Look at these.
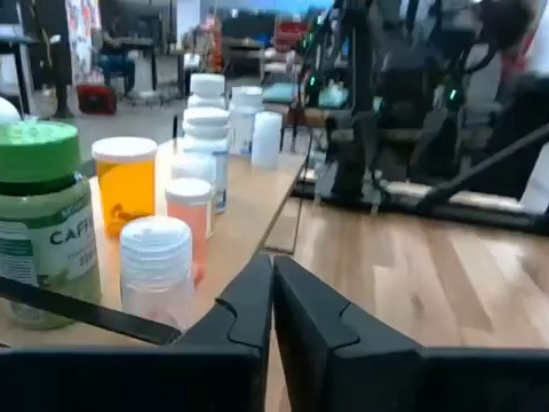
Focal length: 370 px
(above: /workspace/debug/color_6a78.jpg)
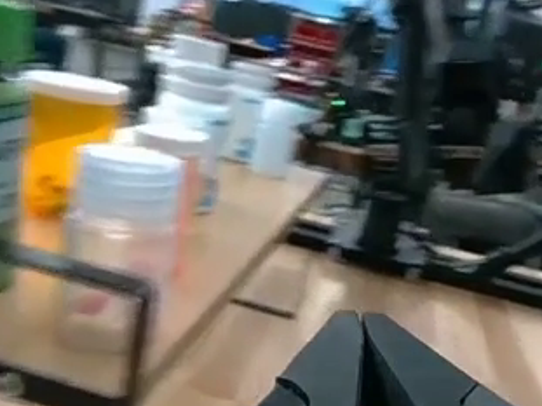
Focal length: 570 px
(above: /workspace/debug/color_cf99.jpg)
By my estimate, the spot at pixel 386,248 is 30in from the camera.
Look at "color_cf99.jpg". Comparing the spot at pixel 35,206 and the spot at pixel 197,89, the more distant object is the spot at pixel 197,89.
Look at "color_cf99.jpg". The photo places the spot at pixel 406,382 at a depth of 3in.
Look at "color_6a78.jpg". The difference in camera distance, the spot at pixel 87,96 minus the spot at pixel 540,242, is 155in.
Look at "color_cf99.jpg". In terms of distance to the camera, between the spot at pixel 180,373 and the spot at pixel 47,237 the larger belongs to the spot at pixel 180,373.
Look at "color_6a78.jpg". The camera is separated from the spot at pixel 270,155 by 18in.
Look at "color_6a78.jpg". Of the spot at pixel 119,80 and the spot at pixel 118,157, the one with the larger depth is the spot at pixel 119,80.
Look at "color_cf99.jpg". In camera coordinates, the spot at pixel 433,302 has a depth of 27in.
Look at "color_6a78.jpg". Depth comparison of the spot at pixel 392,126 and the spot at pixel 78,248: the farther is the spot at pixel 392,126.
